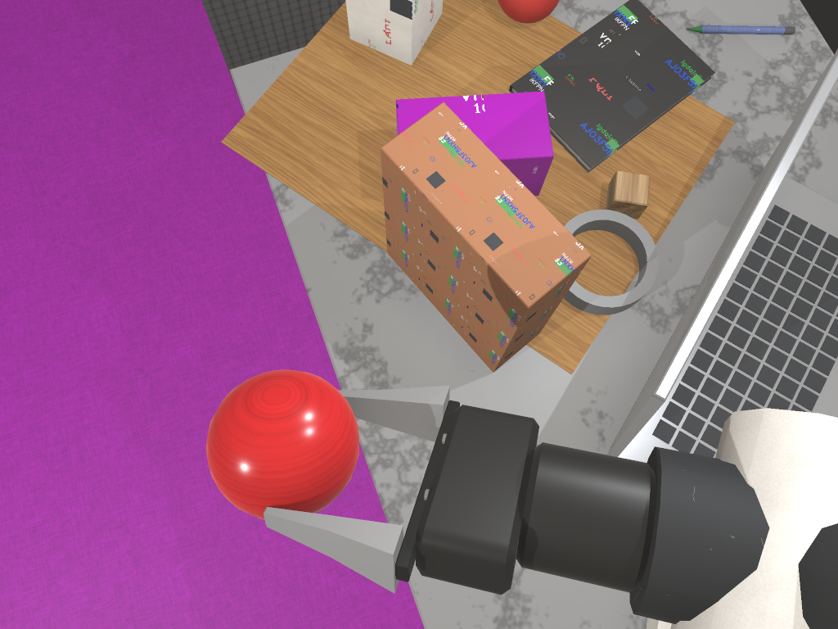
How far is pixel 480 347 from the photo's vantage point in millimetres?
633

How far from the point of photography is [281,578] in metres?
1.204

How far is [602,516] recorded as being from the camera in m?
0.298

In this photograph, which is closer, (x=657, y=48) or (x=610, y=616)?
(x=610, y=616)

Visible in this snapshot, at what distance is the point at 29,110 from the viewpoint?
145.4cm

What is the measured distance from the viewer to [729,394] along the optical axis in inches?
25.31

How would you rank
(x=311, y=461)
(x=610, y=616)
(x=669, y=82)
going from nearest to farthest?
(x=311, y=461)
(x=610, y=616)
(x=669, y=82)

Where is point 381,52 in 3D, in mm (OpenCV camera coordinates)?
(-39, -275, 752)

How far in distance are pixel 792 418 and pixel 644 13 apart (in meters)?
0.597

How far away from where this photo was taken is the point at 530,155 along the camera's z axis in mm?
635

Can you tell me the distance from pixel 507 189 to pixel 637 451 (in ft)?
0.913

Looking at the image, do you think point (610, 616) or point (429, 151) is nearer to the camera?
point (429, 151)

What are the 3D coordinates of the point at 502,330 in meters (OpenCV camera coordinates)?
(0.064, 0.012, 0.545)

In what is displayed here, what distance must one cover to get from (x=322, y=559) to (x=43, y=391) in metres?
0.585

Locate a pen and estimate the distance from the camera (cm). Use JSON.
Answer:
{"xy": [744, 29], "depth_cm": 76.3}

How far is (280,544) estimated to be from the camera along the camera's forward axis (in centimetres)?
122.0

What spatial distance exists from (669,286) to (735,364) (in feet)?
0.305

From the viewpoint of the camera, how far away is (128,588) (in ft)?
3.923
